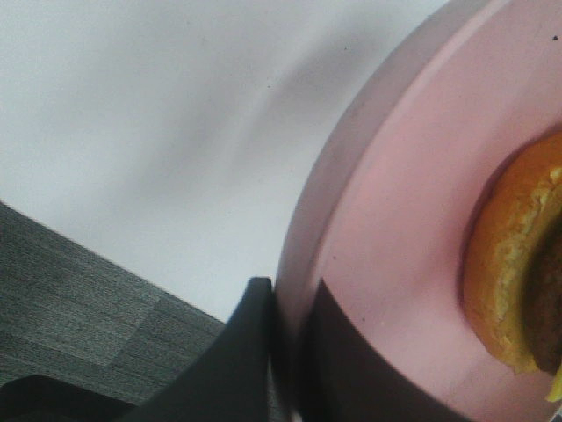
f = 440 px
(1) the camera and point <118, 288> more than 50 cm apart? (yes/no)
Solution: yes
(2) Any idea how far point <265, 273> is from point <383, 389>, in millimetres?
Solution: 215
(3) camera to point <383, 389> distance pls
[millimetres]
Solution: 68
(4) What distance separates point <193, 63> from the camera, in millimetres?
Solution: 221
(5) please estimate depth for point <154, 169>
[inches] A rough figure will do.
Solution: 9
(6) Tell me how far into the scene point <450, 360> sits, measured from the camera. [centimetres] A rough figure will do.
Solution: 14
